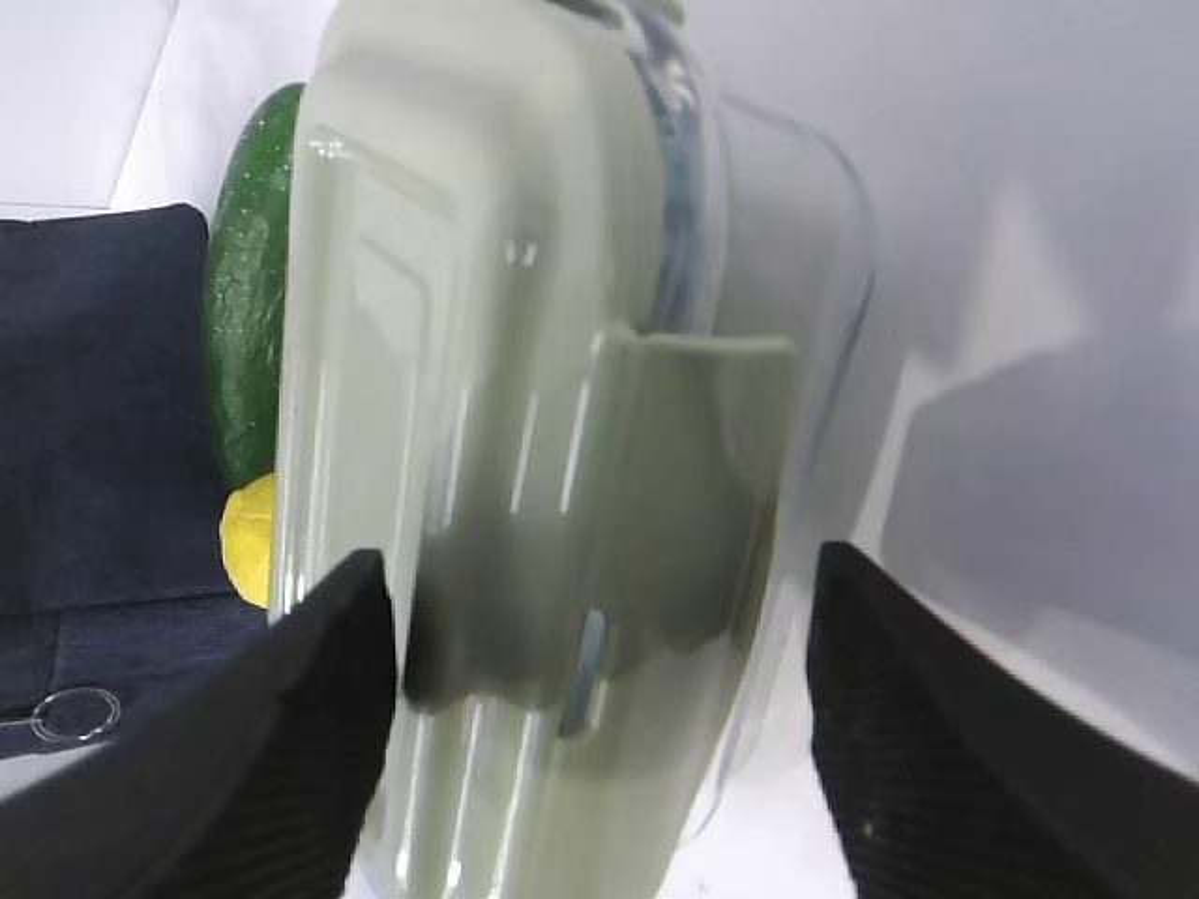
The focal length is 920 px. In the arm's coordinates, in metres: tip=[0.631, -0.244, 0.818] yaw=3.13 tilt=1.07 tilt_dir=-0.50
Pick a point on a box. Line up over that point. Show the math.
Box: pixel (527, 375)
Going straight down, the gripper lands at: (594, 607)
Gap right in the picture ≈ 0.018 m (measured in the arm's xy plane; from this camera angle, the point appears left of the landing spot)
Gap up in the picture ≈ 0.029 m
Picture right, in the arm's axes = (cos(yaw), sin(yaw)) = (cos(3.13), sin(3.13)) = (-1.000, 0.012)
Picture up, in the arm's axes = (-sin(yaw), cos(yaw)) = (-0.012, -1.000)
Move = gap right × picture right + gap up × picture up = 0.018 × (-1.000, 0.012) + 0.029 × (-0.012, -1.000) = (-0.018, -0.029) m
Goal = tip + move = (0.631, -0.244) + (-0.018, -0.029) = (0.613, -0.273) m
Length of the move = √((-0.018)² + (-0.029)²) = 0.034 m
Lined up to begin with (within 0.02 m)? 0.034 ≥ 0.02, so no
